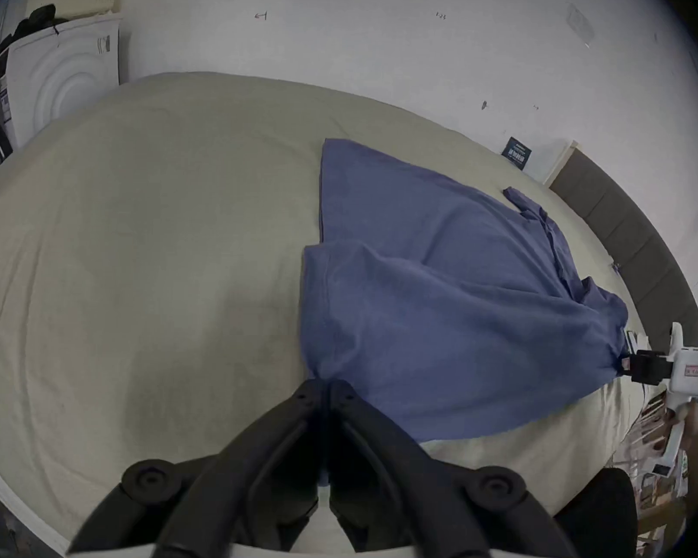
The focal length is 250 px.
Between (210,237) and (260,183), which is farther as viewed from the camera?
(260,183)

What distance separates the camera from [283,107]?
1.305 feet

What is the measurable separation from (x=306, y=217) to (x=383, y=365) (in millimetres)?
133

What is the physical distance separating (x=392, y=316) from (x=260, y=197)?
0.488 ft

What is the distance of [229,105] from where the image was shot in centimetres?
35.0

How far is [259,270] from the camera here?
15.9 centimetres

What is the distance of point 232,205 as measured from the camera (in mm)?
184

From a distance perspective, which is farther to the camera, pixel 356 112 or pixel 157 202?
pixel 356 112

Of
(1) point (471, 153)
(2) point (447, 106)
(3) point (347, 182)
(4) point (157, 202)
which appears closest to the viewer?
(4) point (157, 202)

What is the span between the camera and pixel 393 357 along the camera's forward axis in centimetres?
14.7

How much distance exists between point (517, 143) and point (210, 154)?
1354mm

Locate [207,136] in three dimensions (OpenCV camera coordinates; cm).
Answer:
(-17.9, -18.7, 24.8)

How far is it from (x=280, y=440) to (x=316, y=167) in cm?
26.4

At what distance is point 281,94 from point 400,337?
0.632 m

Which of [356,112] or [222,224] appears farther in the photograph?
[356,112]

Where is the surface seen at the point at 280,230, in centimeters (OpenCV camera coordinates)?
(-5.4, -3.9, 18.5)

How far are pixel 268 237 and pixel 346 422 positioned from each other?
0.144m

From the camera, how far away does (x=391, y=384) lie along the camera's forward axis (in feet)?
0.459

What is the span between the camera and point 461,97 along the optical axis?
0.794 m

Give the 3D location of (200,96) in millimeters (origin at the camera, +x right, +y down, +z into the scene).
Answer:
(-317, -408, 374)

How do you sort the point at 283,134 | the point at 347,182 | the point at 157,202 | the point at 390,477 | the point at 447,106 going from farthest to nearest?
the point at 447,106 → the point at 283,134 → the point at 347,182 → the point at 157,202 → the point at 390,477

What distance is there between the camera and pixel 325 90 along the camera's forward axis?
67.7 centimetres

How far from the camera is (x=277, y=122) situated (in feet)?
1.073
